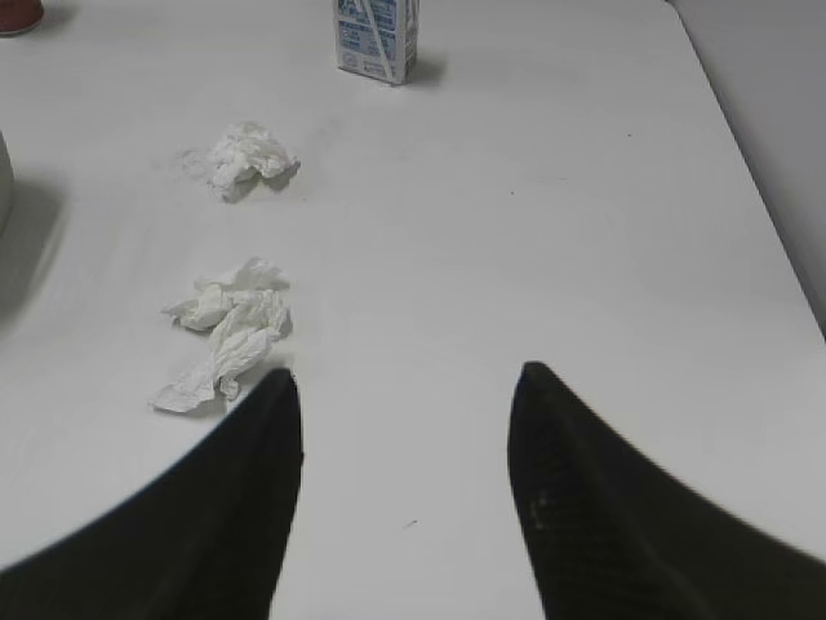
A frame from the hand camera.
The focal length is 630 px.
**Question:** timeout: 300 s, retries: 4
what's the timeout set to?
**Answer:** the timeout is set to 300 s.

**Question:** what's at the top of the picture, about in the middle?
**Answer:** it's the lower part of a small blue and white carton.

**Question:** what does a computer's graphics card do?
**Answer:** it handles drawing images and video so they can be shown on the screen.

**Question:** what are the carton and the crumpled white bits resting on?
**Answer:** a white surface

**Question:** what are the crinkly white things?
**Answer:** crumpled tissues or paper

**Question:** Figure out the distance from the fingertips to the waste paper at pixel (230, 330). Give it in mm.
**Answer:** ~267 mm.

